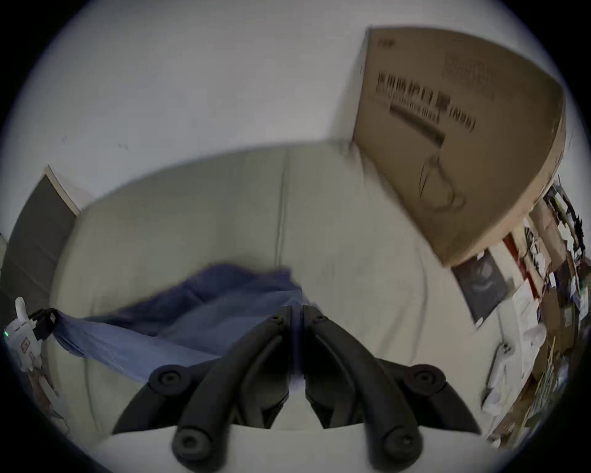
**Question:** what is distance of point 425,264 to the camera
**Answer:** 11.3 in

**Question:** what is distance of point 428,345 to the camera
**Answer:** 7.9 in

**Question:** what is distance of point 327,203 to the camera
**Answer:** 14.4 in

